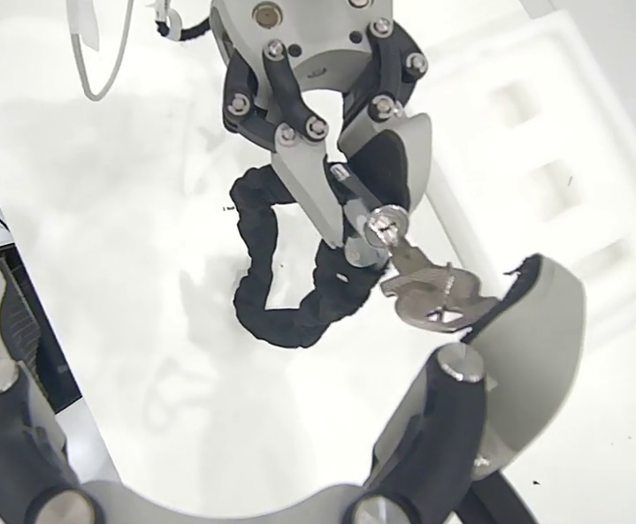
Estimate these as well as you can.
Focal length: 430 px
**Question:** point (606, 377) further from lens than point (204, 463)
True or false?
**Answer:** true

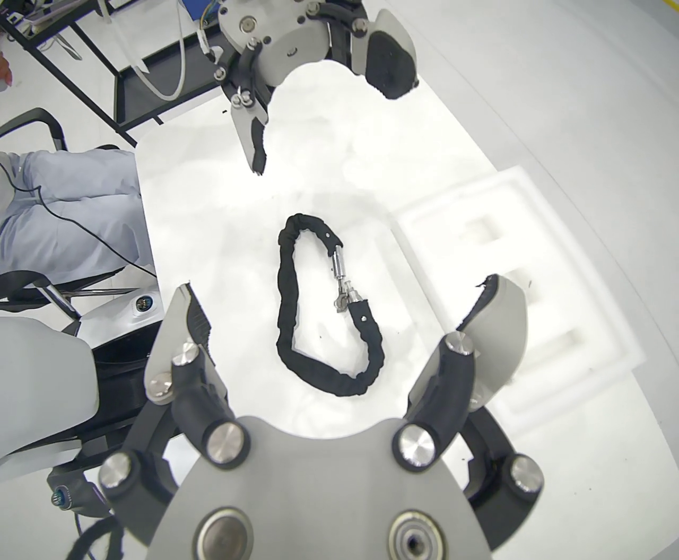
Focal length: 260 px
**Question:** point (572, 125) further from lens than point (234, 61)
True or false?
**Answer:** true

